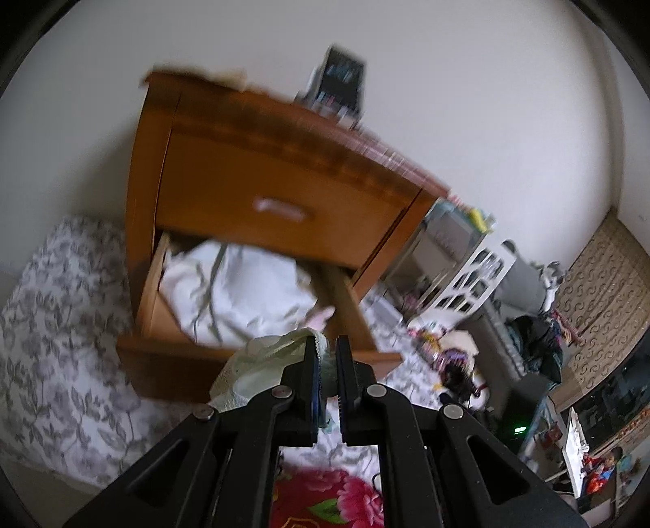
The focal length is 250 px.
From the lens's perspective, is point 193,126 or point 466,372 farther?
point 466,372

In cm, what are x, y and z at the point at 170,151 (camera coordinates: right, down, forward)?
(-18.9, -15.7, 23.5)

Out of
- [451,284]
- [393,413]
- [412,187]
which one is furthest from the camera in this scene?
[451,284]

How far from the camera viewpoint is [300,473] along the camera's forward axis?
300 mm

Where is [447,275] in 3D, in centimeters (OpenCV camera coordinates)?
(44.8, -1.2, 83.0)

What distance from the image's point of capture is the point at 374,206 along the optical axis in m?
0.38

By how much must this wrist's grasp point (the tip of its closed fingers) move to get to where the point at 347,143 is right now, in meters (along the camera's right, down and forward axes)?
(0.029, -0.202, 0.144)

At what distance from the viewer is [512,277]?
1.09m

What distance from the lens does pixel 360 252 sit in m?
0.45

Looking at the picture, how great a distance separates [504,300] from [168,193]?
1.52 meters

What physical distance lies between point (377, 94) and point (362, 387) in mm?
749

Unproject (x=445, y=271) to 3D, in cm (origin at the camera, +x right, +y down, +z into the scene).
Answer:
(44.5, -2.7, 83.4)

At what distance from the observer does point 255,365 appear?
0.449 ft

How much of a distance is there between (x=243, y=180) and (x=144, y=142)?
146 mm

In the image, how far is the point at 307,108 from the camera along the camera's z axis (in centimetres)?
23.7

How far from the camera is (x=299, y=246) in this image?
0.41m

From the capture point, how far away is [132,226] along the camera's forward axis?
0.908 ft

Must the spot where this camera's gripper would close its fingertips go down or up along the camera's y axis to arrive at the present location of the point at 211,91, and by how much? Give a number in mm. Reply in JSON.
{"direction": "up", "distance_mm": 228}

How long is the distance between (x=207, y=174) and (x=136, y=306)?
292mm

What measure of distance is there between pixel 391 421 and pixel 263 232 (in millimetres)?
344

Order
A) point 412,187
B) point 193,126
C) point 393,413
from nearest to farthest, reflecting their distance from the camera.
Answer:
point 393,413 < point 193,126 < point 412,187

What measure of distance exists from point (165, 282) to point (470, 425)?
1.314 ft

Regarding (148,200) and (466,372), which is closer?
(148,200)

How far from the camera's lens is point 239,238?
1.185 feet

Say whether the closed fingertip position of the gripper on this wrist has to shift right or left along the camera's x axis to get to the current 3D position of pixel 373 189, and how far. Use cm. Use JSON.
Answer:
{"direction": "right", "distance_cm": 7.7}

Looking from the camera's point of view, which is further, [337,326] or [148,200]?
[337,326]

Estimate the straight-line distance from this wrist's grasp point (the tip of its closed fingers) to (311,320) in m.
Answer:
0.29
